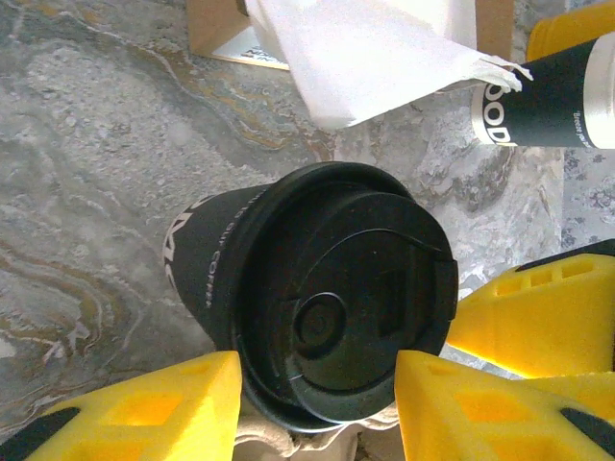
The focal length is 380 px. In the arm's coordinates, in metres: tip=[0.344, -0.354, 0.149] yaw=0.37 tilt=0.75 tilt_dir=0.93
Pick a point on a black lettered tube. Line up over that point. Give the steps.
Black lettered tube: at (524, 102)
Spot straight below the gripper: (298, 361)
Offset right in the image ~ 0.267 m
Offset up in the image ~ 0.123 m
Image right, in the arm's axes = (cos(yaw), sin(yaw)) = (cos(0.37), sin(0.37)) = (0.932, 0.362)
Image up, in the arm's axes = (-sin(yaw), cos(yaw)) = (-0.362, 0.932)
Move = offset right * image right + offset up * image up = 0.267 * (0.932, 0.362) + 0.123 * (-0.362, 0.932) = (0.204, 0.211) m
New position = tip + move = (0.344, -0.354) + (0.204, 0.211) = (0.548, -0.143) m
Length of the move = sqrt(0.204**2 + 0.211**2) = 0.293 m
Lined up before moving (within 0.02 m)? 0.293 >= 0.02, so no
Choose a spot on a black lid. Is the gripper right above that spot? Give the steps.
Black lid: at (336, 307)
Spot straight below the gripper: (298, 361)
Offset right in the image ~ 0.016 m
Offset up in the image ~ 0.012 m
Image right, in the arm's axes = (cos(yaw), sin(yaw)) = (cos(0.37), sin(0.37)) = (0.932, 0.362)
Image up, in the arm's axes = (-sin(yaw), cos(yaw)) = (-0.362, 0.932)
Move = offset right * image right + offset up * image up = 0.016 * (0.932, 0.362) + 0.012 * (-0.362, 0.932) = (0.011, 0.017) m
New position = tip + move = (0.344, -0.354) + (0.011, 0.017) = (0.355, -0.337) m
Length of the move = sqrt(0.011**2 + 0.017**2) = 0.02025 m
Lined up (within 0.02 m)? 0.02025 >= 0.02, so no
